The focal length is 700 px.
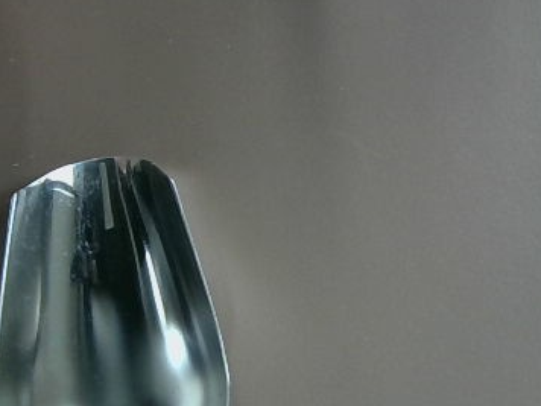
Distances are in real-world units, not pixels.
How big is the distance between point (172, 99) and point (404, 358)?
0.157 metres

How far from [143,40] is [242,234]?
0.321 feet

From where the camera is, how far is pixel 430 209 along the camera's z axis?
1.032ft

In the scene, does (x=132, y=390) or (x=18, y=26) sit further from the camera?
(x=18, y=26)

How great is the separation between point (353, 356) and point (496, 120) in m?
0.124

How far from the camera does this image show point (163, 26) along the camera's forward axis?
1.027 feet

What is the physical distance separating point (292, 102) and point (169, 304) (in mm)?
103

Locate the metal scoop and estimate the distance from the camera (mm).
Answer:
(107, 341), 295 mm

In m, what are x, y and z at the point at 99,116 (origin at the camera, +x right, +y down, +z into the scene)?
(-0.077, -0.039, 0.317)

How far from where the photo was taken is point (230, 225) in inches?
12.56

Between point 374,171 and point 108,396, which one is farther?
point 374,171

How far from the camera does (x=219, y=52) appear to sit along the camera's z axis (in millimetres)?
313

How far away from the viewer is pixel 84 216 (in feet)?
0.990

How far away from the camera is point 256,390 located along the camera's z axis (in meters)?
0.324

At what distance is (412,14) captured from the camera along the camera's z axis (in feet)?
1.012

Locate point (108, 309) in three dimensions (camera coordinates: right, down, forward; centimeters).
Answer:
(-6.7, 4.4, 29.7)

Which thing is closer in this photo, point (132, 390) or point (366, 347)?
point (132, 390)

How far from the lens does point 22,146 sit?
32.0 cm
